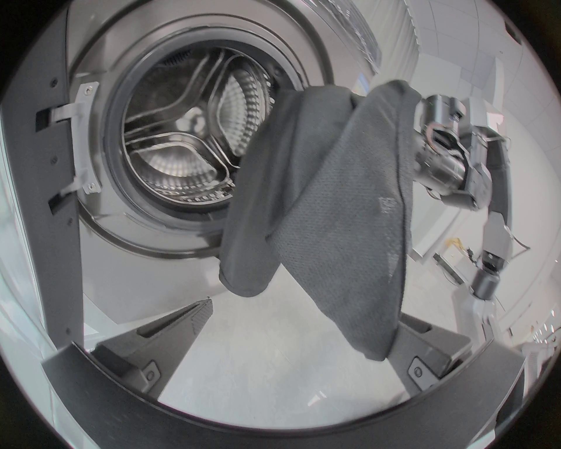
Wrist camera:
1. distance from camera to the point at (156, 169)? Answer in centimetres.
about 37.3 centimetres
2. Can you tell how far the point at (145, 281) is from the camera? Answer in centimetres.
about 24.2 centimetres
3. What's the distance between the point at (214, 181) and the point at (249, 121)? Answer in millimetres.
about 253 millimetres
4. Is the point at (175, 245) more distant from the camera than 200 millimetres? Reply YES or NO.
YES
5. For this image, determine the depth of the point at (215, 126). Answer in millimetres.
about 404 millimetres
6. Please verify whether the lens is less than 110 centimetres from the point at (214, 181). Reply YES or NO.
YES
